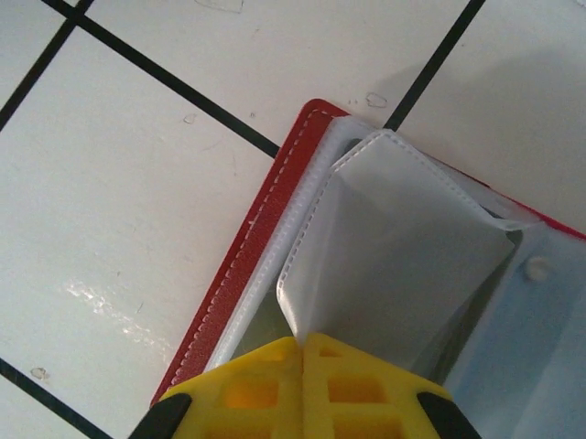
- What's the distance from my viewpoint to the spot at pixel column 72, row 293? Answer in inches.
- about 4.2 in
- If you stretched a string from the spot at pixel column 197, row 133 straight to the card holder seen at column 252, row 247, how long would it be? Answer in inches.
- about 1.5 in
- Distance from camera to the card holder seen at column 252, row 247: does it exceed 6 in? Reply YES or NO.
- NO
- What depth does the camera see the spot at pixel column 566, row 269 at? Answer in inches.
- about 3.6 in
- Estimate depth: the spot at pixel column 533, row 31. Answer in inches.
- about 4.3 in
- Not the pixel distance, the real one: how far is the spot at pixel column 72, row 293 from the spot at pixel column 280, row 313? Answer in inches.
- about 2.5 in
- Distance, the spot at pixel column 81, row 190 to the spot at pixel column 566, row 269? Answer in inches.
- about 5.4 in
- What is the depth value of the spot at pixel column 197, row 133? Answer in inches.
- about 4.3 in
